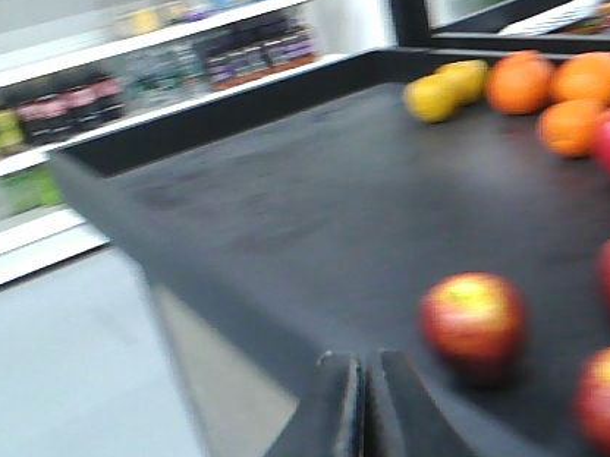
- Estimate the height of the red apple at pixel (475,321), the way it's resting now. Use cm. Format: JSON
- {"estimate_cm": 8.6}
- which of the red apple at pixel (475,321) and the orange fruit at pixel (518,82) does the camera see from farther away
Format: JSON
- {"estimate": "orange fruit"}
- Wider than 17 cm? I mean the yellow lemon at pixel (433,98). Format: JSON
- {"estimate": false}
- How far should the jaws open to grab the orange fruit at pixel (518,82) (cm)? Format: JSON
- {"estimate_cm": 10.2}
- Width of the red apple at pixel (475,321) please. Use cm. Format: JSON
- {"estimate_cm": 7.4}
